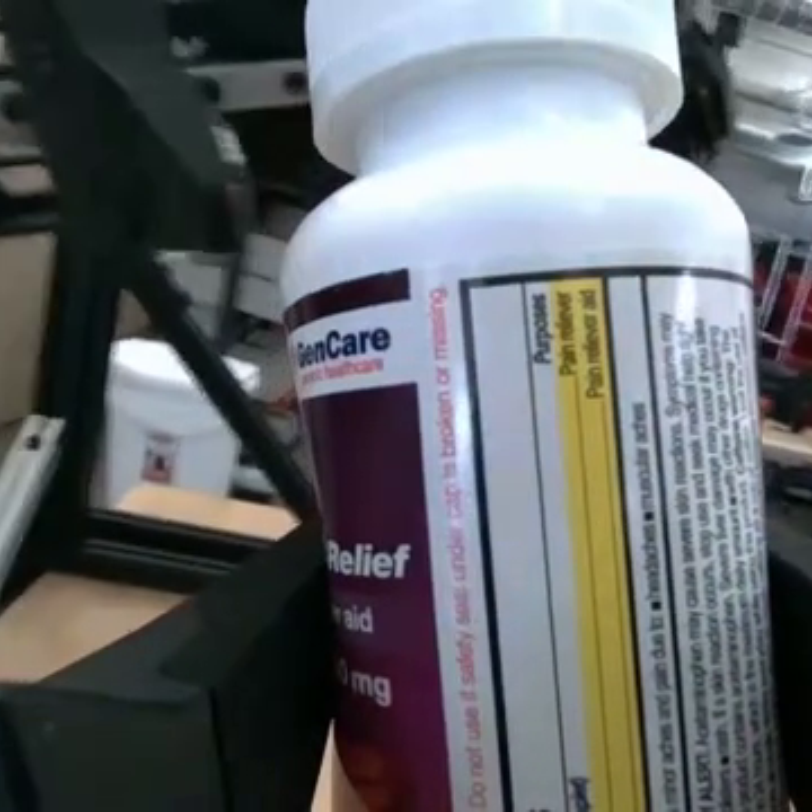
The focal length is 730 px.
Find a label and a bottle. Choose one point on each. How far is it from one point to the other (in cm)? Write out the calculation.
Label: at (537, 454), depth ≈ 6.9 cm
Bottle: at (517, 271), depth ≈ 6.9 cm
Gap across the image ≈ 1.7 cm
Depth gap = 6.9 - 6.9 = 0.0 cm
Straight-line distance = √(gap across the image² + depth gap²) = √(1.7² + 0.0²) = 1.7 cm
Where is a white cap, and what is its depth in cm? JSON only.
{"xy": [373, 37], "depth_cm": 7.9}
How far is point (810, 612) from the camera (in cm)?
7.6
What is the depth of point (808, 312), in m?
4.53
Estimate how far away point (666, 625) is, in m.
0.07
